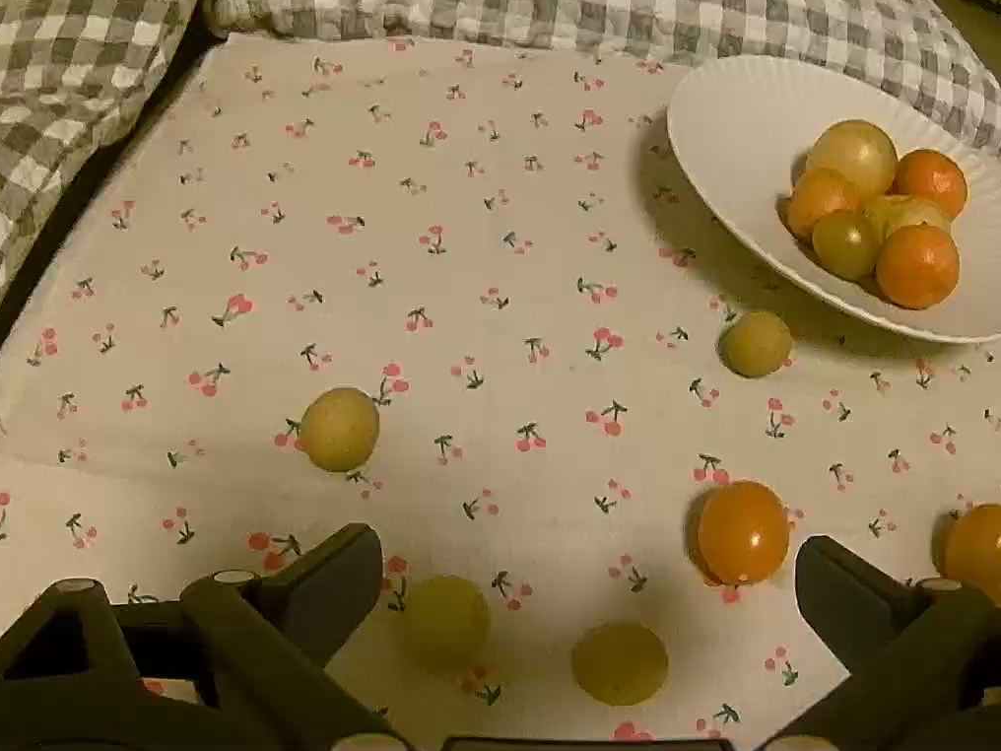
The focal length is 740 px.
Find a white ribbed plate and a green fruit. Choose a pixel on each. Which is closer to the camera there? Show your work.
White ribbed plate: pixel (743, 116), depth: about 37.3 cm
Green fruit: pixel (754, 343), depth: about 29.3 cm
Depths: 29.3 < 37.3
Answer: green fruit
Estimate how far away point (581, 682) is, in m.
0.207
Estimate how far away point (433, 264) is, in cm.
31.0
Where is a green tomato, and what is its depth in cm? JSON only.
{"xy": [841, 240], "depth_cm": 30.8}
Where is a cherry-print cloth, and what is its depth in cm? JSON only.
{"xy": [474, 237], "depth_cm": 32.4}
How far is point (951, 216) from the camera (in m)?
0.351
